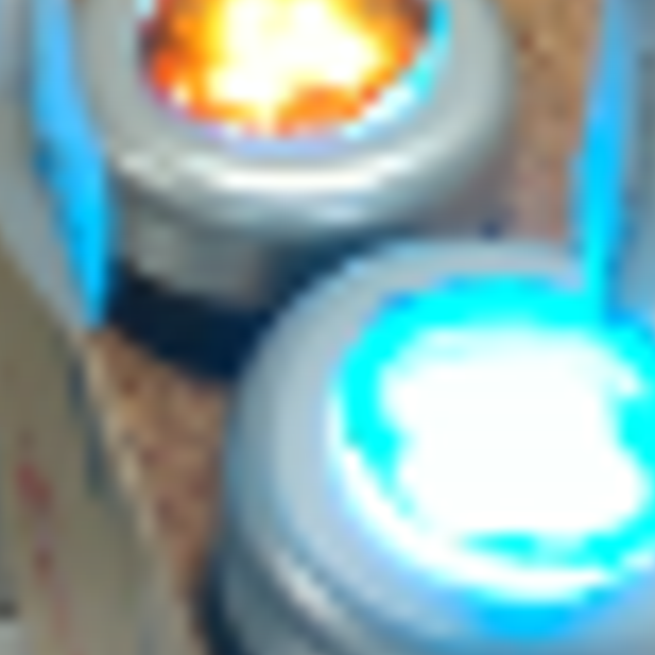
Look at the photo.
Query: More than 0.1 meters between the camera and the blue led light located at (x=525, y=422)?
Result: yep
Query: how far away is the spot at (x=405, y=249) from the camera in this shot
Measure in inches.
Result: 9 inches
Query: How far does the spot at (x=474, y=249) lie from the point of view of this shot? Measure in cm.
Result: 23 centimeters
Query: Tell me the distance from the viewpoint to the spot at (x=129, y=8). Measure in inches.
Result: 10 inches
